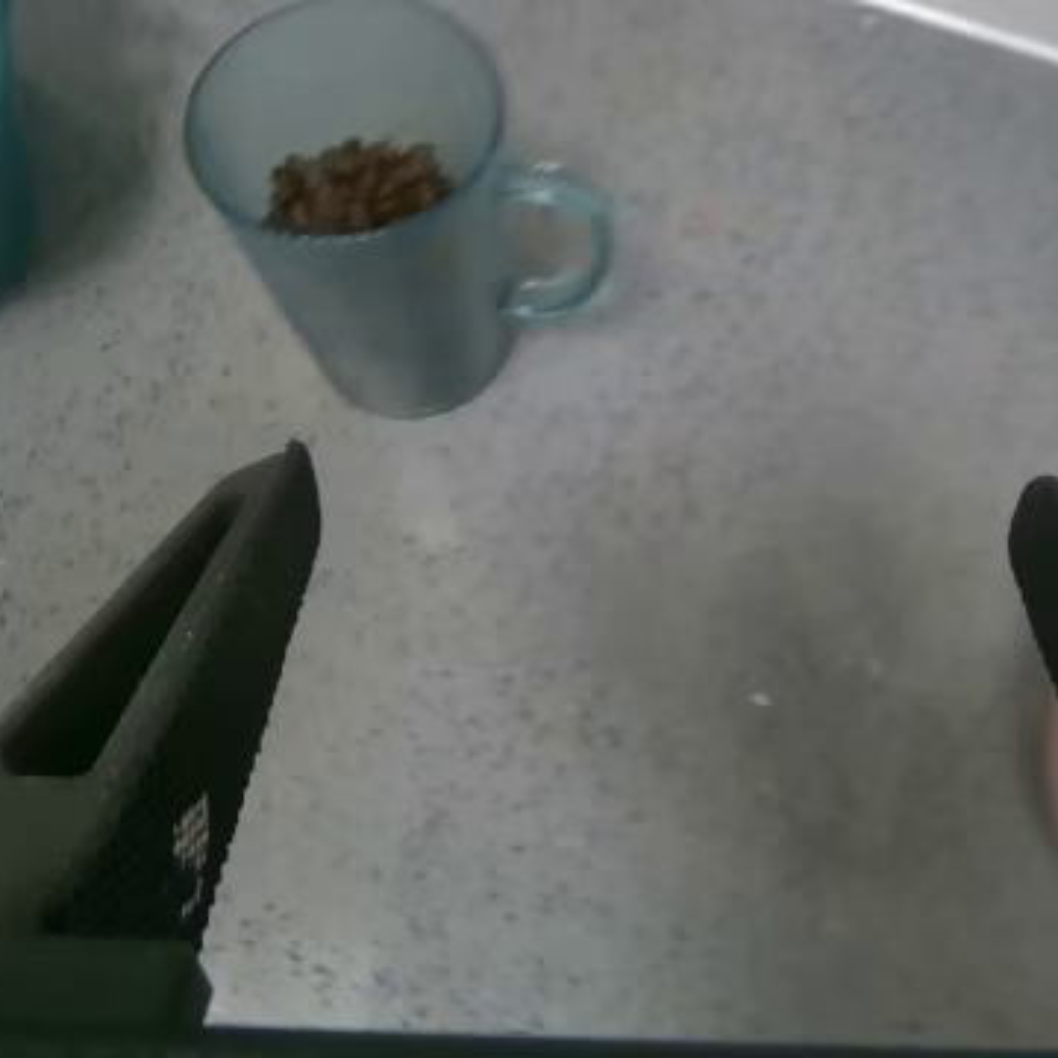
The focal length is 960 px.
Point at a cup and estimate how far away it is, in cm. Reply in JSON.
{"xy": [404, 298], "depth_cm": 26.6}
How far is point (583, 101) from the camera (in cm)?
39.1
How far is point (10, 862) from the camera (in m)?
0.068
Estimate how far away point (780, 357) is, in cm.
34.8
